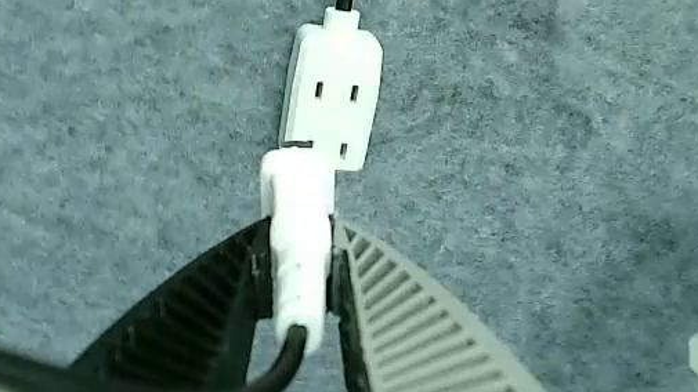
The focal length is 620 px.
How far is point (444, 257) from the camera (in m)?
0.255
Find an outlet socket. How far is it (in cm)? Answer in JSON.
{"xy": [332, 94], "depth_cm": 20.7}
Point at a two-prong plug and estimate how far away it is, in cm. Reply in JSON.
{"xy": [297, 250], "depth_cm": 11.7}
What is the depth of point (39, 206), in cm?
23.8
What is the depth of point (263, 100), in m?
0.229
